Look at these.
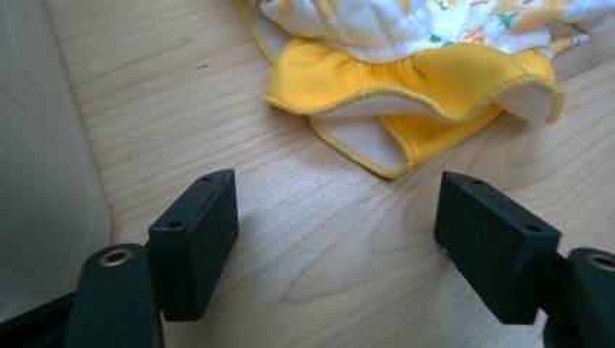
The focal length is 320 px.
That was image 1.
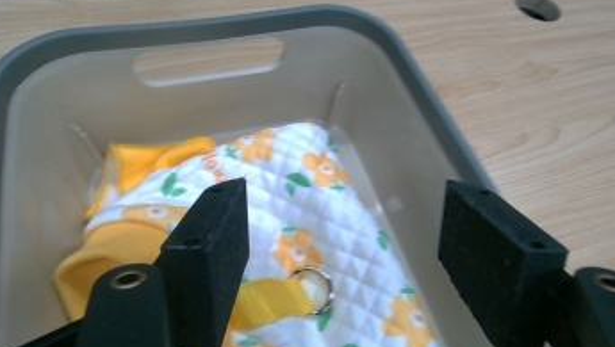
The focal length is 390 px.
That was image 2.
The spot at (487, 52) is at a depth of 35.9 centimetres.
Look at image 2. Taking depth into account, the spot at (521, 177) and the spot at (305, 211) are 17.7 centimetres apart.
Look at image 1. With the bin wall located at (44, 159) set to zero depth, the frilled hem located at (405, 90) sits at 2.3 centimetres.
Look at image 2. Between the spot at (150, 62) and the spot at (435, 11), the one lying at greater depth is the spot at (435, 11).
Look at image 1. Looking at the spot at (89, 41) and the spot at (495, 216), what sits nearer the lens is the spot at (495, 216).
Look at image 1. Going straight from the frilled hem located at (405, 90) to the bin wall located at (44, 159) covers 10.1 centimetres.
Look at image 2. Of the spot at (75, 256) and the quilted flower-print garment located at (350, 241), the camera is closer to the spot at (75, 256).
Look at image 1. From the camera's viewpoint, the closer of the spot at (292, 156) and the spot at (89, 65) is the spot at (292, 156).
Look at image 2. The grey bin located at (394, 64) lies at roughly 21.2 centimetres from the camera.
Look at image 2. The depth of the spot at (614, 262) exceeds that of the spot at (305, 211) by 4.7 centimetres.
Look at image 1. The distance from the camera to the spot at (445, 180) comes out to 8.7 centimetres.
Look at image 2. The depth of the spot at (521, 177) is 28.3 centimetres.
